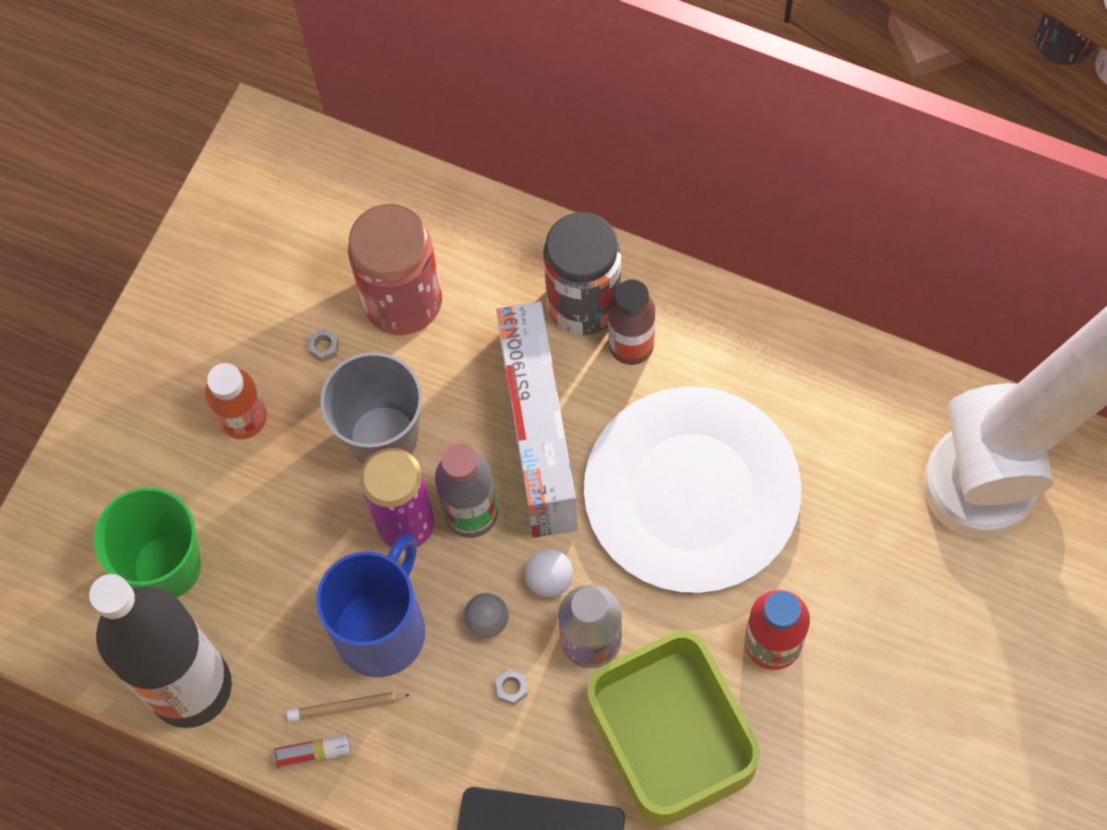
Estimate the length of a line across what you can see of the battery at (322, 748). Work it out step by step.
Actual size ≈ 6.7 cm
Endpoints: (273, 758), (350, 744)
Apparent size = √((350 − 273)² + (758 − 744)²) = 78 px
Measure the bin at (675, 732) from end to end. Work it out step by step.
Actual size ≈ 14.4 cm
Endpoints: (634, 651), (712, 804)
Apparent size = √((712 − 634)² + (804 − 651)²) = 172 px
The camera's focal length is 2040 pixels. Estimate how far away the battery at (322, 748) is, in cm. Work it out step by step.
Depth = focal length × actual size ÷ apparent size = 2040 × 6.7 ÷ 78 = 175.2 cm
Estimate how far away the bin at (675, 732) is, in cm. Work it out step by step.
Depth = focal length × actual size ÷ apparent size = 2040 × 14.4 ÷ 172 = 170.8 cm
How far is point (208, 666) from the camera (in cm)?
171.0
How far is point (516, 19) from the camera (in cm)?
193.9
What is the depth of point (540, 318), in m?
1.820
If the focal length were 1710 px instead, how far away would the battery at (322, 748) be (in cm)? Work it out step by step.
Depth = focal length × actual size ÷ apparent size = 1710 × 6.7 ÷ 78 = 146.9 cm
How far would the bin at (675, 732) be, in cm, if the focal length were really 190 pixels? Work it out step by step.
Depth = focal length × actual size ÷ apparent size = 190 × 14.4 ÷ 172 = 15.9 cm
